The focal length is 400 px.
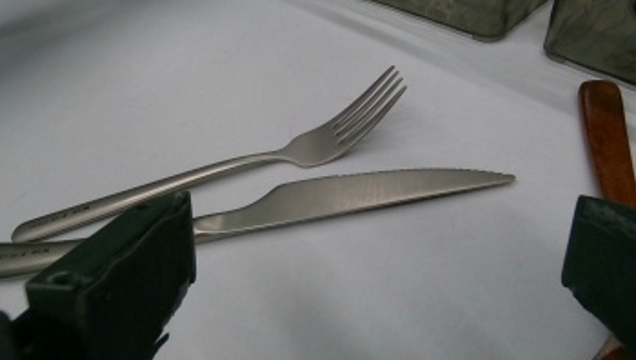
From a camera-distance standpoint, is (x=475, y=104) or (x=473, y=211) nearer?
(x=473, y=211)

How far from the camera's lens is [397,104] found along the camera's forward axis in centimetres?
19.5

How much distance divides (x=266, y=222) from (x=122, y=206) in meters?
0.076

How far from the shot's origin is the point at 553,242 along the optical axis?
13.4cm

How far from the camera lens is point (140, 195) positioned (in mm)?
191

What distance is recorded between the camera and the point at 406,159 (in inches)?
6.78

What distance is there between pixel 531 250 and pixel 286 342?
0.090 m

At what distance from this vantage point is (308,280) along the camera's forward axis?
14.7 centimetres

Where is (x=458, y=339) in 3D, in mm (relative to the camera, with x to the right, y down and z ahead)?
(44, 50, 122)

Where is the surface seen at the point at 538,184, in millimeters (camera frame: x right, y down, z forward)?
(86, 2, 149)

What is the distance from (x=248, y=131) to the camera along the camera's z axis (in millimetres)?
207

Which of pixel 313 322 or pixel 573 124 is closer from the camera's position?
pixel 313 322

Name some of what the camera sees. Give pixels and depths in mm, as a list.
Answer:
- brown wooden handle [609,140]: 149 mm
- steel knife [362,193]: 162 mm
- fork [326,144]: 185 mm

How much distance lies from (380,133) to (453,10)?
3.63 inches

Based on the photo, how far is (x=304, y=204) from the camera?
6.47 inches

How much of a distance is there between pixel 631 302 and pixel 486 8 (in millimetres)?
179

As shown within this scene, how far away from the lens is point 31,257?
0.176 metres

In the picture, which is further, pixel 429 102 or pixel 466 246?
pixel 429 102
